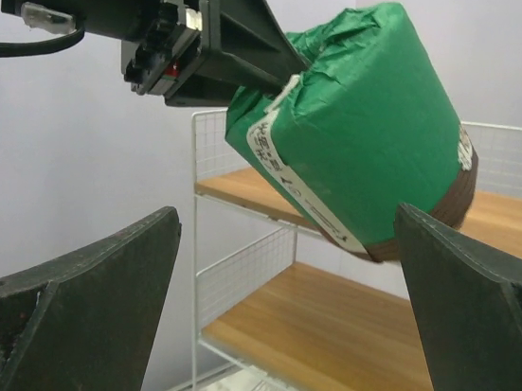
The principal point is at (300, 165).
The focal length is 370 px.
> How would the fingertips need to move, in metres along the camera axes x right, y down, z forward, to reach the green-wrapped paper towel roll? Give x, y, z.
(0.034, -0.033, 0.018)
